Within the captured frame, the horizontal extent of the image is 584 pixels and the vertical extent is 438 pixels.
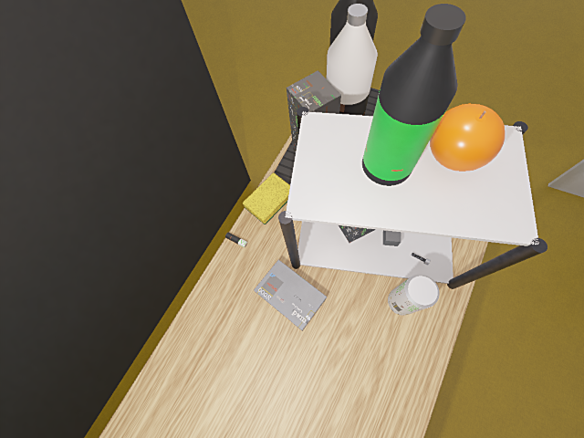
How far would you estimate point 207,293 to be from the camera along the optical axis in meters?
0.645

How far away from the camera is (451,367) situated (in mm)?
1100

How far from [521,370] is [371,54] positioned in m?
1.183

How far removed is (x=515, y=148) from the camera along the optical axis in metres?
0.429

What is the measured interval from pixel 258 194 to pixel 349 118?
29.1cm

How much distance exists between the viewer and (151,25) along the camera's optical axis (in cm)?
65.1

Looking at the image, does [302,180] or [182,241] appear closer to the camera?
[302,180]

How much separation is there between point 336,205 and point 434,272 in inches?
13.02

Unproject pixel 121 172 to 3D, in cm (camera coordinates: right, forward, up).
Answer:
(-40.9, 74.7, 11.1)

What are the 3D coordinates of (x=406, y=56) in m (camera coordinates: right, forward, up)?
(0.101, 0.274, 0.143)

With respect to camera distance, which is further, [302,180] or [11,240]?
[11,240]

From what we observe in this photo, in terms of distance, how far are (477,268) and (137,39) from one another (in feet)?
2.542

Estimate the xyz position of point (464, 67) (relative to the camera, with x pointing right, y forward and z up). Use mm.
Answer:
(894, 1614, 790)

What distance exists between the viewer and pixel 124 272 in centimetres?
91.2

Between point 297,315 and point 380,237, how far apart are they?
23.7cm

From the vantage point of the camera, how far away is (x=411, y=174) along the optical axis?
0.424m

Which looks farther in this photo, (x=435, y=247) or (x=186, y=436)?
(x=435, y=247)

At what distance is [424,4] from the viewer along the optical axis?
1.813 m

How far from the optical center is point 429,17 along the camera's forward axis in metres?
0.240

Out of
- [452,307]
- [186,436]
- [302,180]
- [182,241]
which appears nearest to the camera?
[302,180]

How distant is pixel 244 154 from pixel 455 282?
1150 mm

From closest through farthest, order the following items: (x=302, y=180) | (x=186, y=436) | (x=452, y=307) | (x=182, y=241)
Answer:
(x=302, y=180) → (x=186, y=436) → (x=452, y=307) → (x=182, y=241)

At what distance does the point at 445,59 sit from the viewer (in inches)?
10.20
